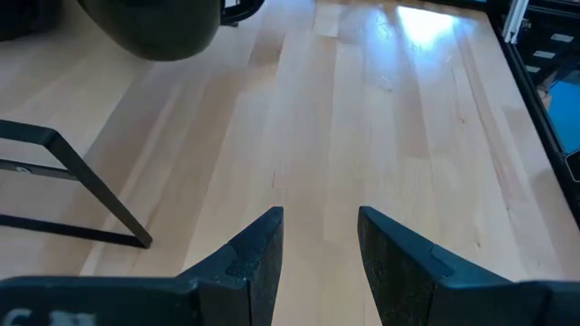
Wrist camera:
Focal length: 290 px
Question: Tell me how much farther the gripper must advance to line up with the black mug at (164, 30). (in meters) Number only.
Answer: 0.117

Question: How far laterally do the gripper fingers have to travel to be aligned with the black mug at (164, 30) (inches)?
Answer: 3.8 to the left

